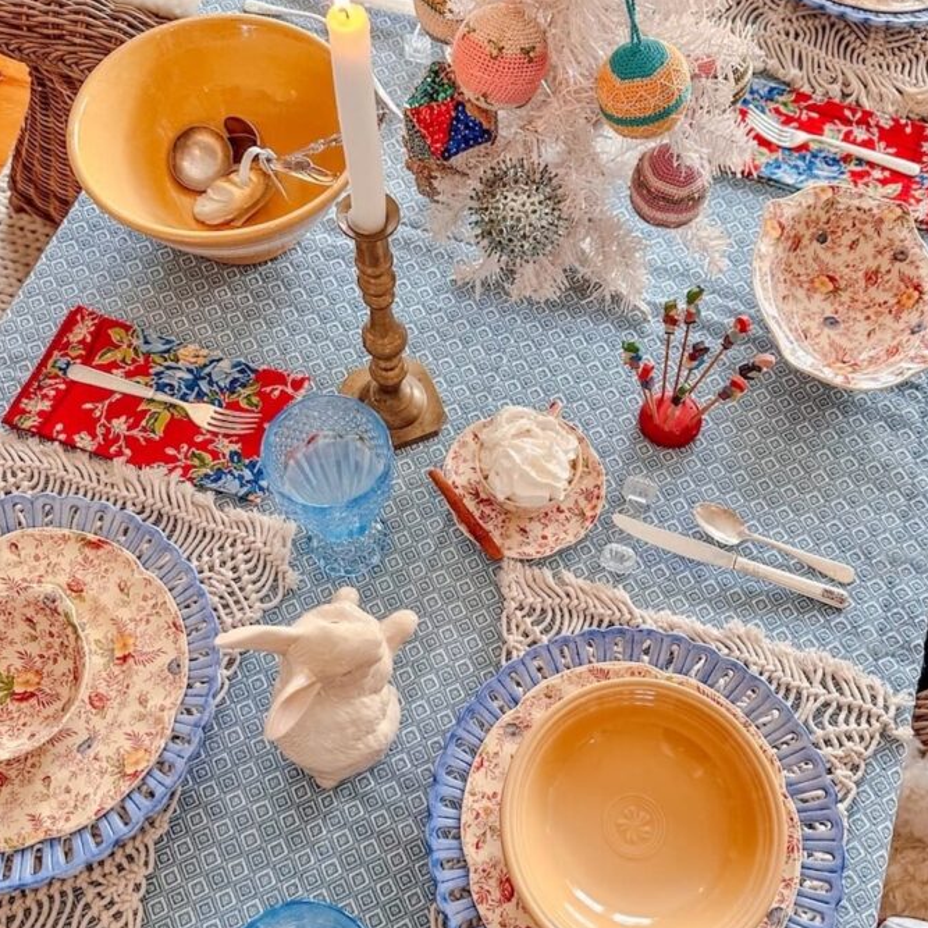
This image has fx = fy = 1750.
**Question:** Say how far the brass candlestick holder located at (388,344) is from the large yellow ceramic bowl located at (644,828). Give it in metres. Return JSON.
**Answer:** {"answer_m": 0.41}

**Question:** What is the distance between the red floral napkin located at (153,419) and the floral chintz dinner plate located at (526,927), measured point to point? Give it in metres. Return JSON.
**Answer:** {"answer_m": 0.52}

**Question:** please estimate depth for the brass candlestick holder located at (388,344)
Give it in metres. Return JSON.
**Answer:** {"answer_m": 1.35}

